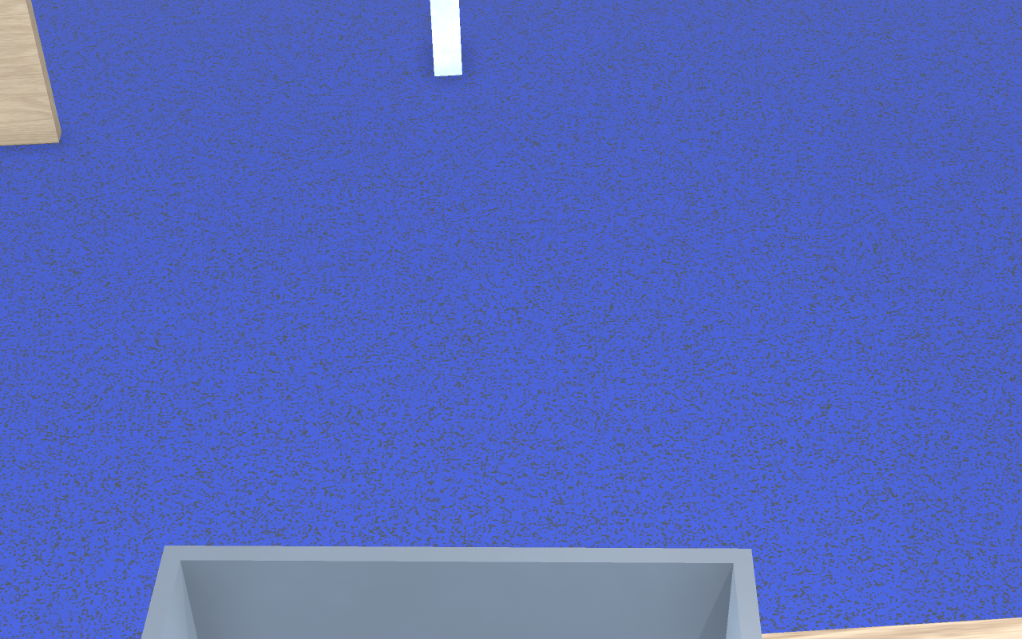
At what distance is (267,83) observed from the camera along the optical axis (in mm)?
2922

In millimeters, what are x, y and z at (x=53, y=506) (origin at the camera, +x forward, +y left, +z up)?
(2124, 595, -243)

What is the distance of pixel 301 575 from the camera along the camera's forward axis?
835 millimetres

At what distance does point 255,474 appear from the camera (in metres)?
2.161

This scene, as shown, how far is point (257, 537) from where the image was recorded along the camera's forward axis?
6.804ft

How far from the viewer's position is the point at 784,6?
309.9 cm

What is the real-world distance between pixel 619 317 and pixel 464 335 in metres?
0.230

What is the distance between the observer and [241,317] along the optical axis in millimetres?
2415

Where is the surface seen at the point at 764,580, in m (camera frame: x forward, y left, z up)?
(2.003, -0.311, -0.320)

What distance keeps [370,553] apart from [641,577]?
0.455 feet

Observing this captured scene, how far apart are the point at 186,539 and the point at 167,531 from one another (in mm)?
30

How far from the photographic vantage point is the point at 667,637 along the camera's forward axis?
858 mm

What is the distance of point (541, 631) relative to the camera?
858mm

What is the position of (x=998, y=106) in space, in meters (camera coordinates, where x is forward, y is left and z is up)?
(2.816, -0.842, 0.367)

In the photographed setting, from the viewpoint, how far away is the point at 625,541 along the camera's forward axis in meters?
2.057

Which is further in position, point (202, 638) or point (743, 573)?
point (202, 638)

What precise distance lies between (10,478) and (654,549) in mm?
1530

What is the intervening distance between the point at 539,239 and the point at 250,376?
519mm

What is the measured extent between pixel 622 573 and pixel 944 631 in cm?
22.9
